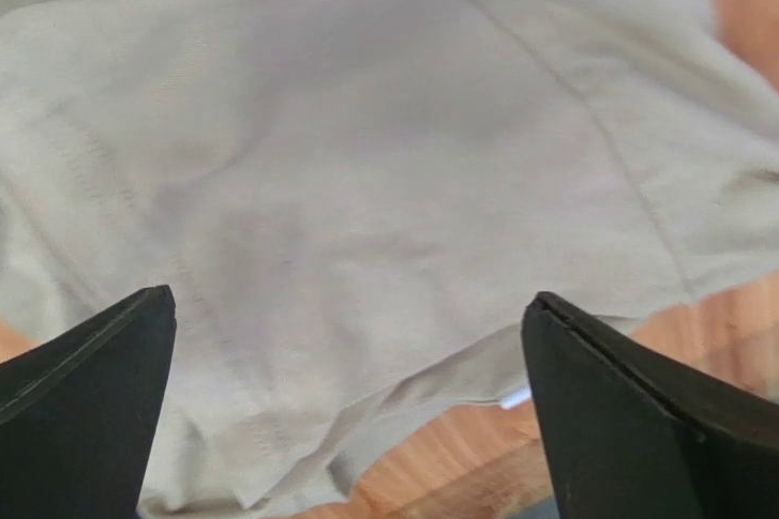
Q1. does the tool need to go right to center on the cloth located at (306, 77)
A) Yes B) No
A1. B

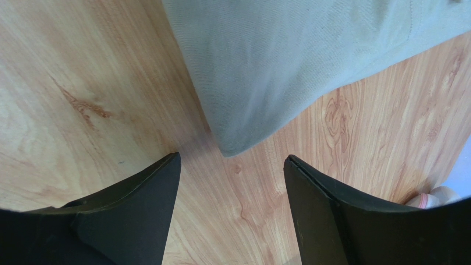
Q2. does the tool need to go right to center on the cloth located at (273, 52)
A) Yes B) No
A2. A

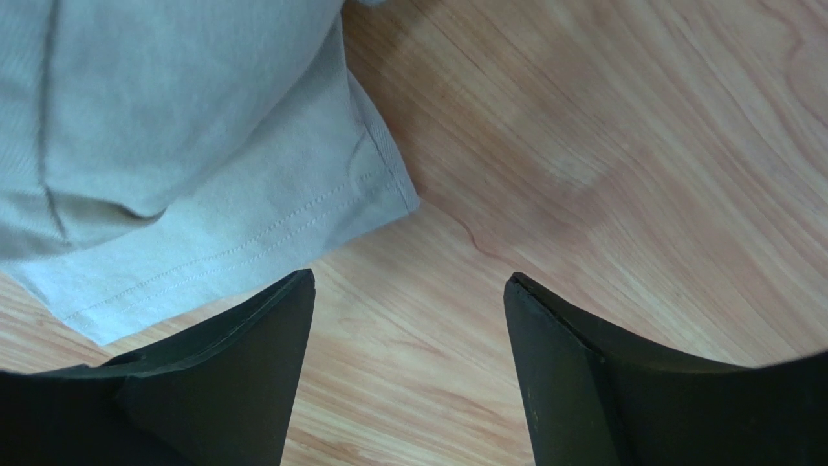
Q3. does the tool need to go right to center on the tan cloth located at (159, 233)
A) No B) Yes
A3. A

